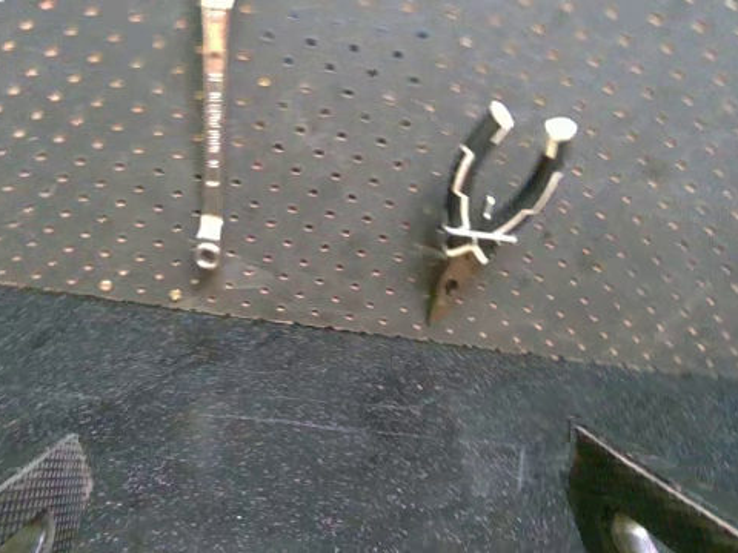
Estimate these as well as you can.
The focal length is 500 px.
Prompt: So how far away from us is the long wrench at pixel column 209, row 131 in this picture (centimeters)? Number only.
Response: 29.4

Prompt: Looking at this photo, what's the depth of pixel column 174, row 243 (centimeters)? Number only.
Response: 34.0

Prompt: quick q: pixel column 16, row 496 under 11 centimeters from the cam?
Response: Yep

